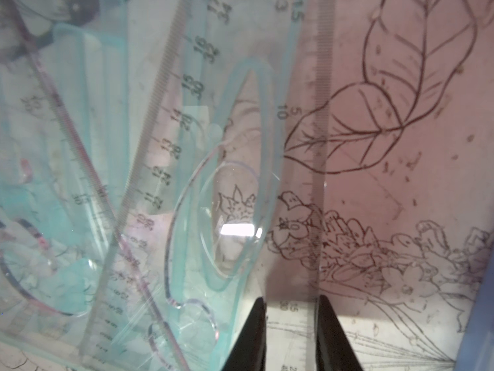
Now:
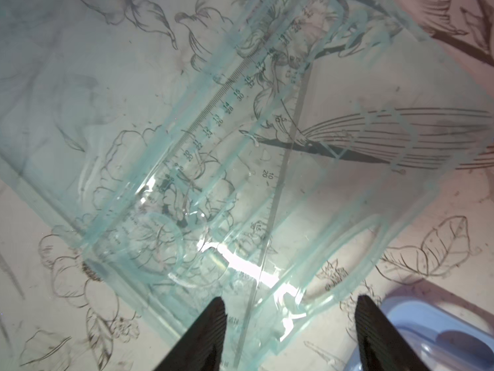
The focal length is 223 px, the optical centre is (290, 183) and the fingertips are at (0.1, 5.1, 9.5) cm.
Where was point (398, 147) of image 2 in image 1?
out of view
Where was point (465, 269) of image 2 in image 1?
[481, 65]
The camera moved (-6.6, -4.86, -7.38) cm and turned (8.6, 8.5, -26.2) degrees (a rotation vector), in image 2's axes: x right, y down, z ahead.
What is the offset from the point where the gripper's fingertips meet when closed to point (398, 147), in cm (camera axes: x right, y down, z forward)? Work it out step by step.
Same point in image 1: out of view, so can't triangulate
Depth by eye ≈ 14.2 cm
Right of the camera ≈ 6.9 cm
Down from the camera ≈ -2.1 cm
From the fingertips = (right, down, depth) − fingertips = (6.9, -2.1, 14.2) − (0.1, 5.1, 9.5) = (6.8, -7.2, 4.7) cm
Between the fingers? no
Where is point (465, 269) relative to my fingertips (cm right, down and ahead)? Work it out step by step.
Same point in image 1: (481, 65)
Lens distortion: small, but non-square pixels can throw off triangulation
Depth by eye ≈ 14.7 cm
Right of the camera ≈ 11.6 cm
Down from the camera ≈ 5.3 cm
From the fingertips = (right, down, depth) − fingertips = (11.6, 5.3, 14.7) − (0.1, 5.1, 9.5) = (11.5, 0.2, 5.2) cm
Between the fingers? no
